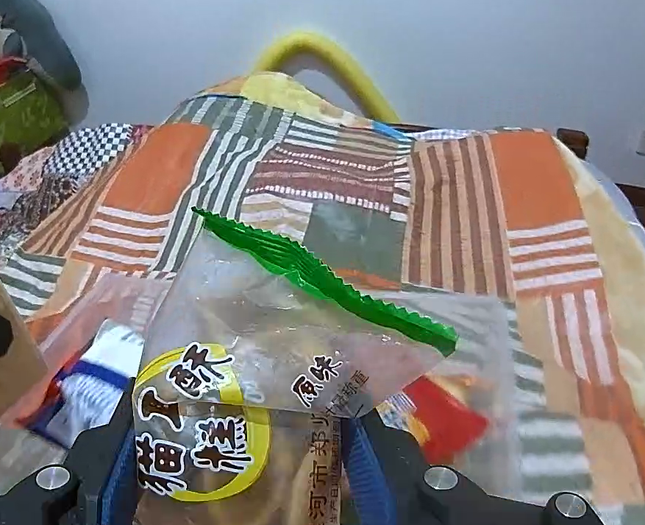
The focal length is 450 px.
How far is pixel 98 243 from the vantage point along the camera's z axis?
0.534 meters

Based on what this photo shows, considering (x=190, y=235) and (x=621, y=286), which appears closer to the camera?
(x=621, y=286)

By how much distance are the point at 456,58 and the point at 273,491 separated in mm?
1481

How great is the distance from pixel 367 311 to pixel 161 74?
1.626 metres

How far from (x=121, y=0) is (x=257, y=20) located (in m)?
0.495

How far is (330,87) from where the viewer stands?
4.672 ft

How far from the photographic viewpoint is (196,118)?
26.83 inches

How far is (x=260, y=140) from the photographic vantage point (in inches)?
26.33

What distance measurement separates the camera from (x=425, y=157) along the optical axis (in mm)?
610

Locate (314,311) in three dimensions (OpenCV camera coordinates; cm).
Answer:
(-0.2, 1.1, 9.7)

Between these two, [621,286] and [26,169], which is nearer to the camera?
[621,286]

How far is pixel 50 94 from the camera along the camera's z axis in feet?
4.674

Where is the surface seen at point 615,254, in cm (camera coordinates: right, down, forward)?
(32.2, -1.2, 42.1)

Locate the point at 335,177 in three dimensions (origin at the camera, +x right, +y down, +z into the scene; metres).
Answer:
(0.017, -0.106, 0.564)

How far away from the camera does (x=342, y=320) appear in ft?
0.316

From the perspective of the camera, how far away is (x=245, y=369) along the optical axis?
0.089 m

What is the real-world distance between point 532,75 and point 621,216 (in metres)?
1.071

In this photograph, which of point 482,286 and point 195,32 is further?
point 195,32

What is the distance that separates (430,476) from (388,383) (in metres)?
0.023

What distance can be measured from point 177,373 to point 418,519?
57 mm

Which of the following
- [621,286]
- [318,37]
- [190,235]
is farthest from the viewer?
[318,37]

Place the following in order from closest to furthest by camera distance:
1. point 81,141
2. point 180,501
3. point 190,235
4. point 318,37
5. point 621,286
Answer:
point 180,501, point 621,286, point 190,235, point 81,141, point 318,37

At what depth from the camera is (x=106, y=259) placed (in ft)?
1.713
